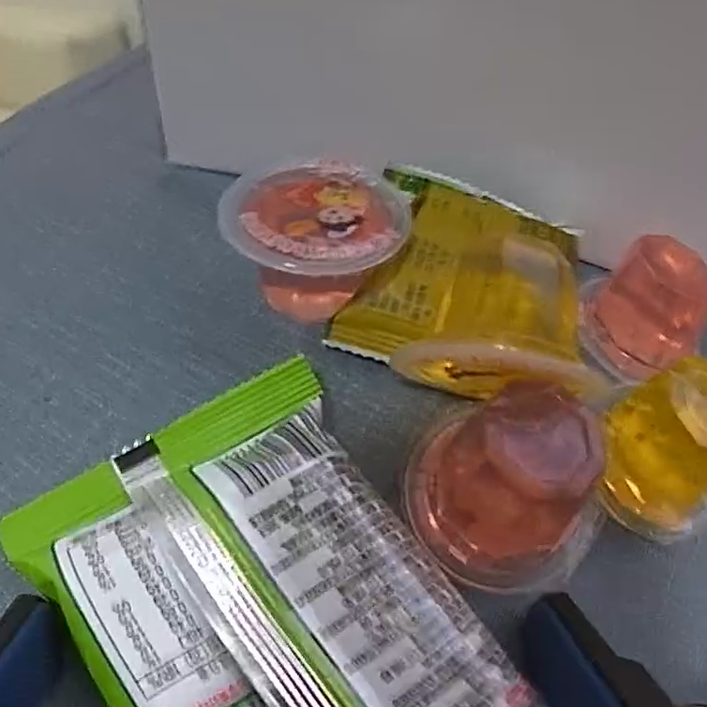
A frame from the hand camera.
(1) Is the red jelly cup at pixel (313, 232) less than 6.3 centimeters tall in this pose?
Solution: yes
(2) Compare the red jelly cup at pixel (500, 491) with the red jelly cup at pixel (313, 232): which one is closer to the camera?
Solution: Closer: the red jelly cup at pixel (500, 491)
